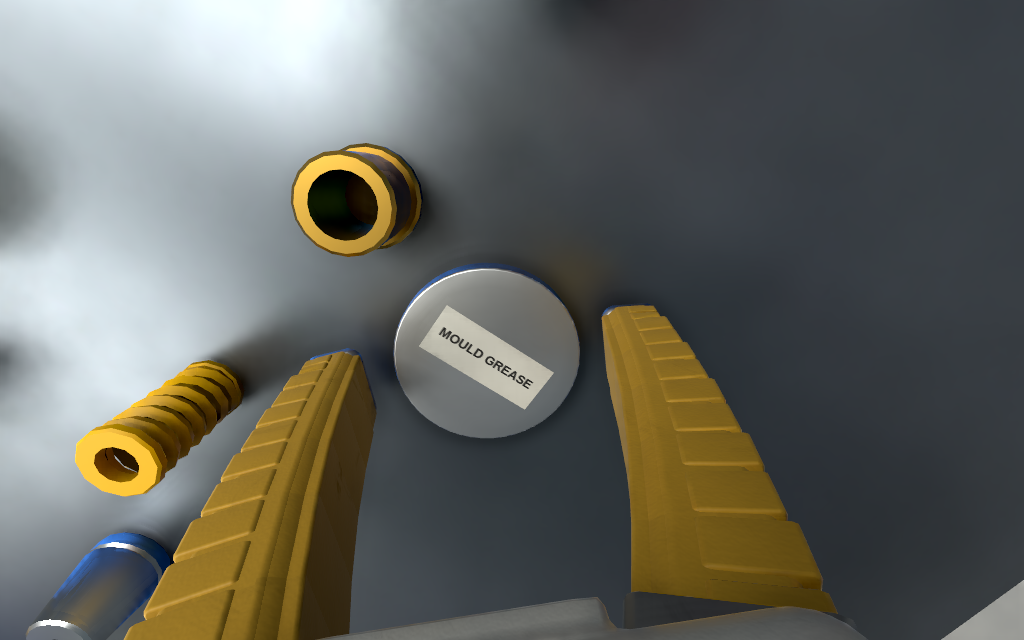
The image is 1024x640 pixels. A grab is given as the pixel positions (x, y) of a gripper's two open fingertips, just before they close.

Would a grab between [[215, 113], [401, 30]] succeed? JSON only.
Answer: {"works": false, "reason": "misses"}

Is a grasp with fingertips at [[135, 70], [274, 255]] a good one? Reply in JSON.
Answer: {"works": false, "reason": "misses"}

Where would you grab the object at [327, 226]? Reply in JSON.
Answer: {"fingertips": [[344, 114], [399, 269]]}

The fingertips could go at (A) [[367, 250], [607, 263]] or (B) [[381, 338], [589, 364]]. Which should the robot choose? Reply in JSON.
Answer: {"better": "B", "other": "slips"}

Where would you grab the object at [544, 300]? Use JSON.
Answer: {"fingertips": [[375, 349], [598, 350]]}

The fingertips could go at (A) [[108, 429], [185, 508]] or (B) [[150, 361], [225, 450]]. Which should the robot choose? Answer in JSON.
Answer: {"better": "B", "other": "slips"}

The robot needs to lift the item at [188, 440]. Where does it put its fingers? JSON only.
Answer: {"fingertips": [[129, 365], [233, 452]]}

